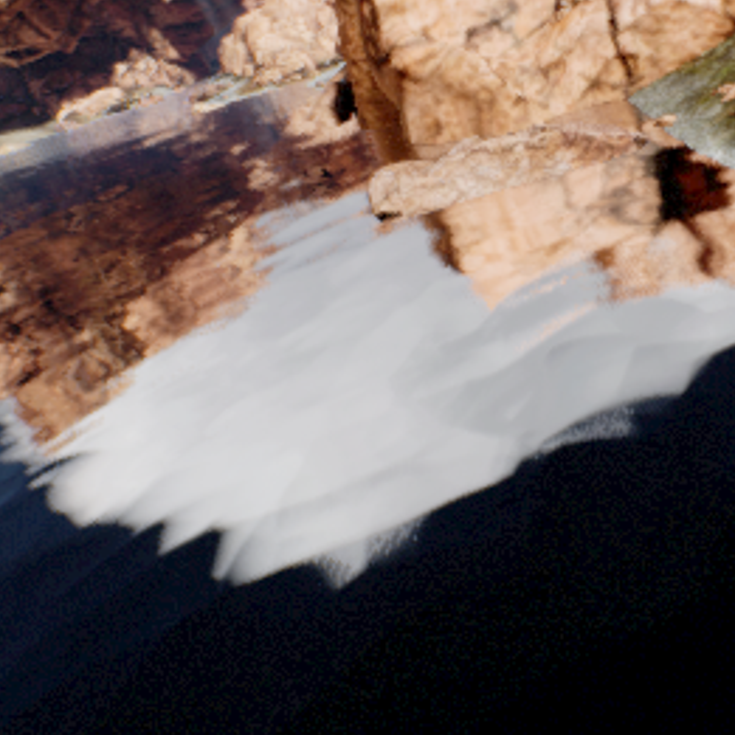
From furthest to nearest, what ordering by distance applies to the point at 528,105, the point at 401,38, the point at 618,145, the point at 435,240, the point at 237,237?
the point at 401,38
the point at 528,105
the point at 237,237
the point at 618,145
the point at 435,240

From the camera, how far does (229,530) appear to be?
22.3 m

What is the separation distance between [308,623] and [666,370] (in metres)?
9.79

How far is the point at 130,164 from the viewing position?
83455 millimetres

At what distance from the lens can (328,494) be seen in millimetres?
22148

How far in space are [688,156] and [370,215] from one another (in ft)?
50.2

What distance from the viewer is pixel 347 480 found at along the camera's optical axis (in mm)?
22364

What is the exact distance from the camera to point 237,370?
30.9 metres

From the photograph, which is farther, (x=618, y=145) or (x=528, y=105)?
(x=528, y=105)

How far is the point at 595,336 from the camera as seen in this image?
24.2 metres

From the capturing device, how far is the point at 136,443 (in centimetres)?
2851

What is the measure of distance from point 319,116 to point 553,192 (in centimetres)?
3860

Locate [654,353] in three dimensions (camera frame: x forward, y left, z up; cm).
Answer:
(2228, -732, 32)

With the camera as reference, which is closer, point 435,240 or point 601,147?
point 435,240

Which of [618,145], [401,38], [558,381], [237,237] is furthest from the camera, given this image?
[401,38]

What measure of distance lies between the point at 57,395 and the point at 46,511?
8734 mm

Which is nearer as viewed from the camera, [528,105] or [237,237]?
[237,237]

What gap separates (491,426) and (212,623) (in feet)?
23.5

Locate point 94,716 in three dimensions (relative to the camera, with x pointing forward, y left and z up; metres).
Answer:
(18.42, 4.47, -5.88)

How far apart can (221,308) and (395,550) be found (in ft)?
66.1

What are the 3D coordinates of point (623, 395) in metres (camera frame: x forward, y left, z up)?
(21.04, -6.10, -0.68)

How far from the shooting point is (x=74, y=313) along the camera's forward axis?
43.5m

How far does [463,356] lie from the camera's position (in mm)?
26048
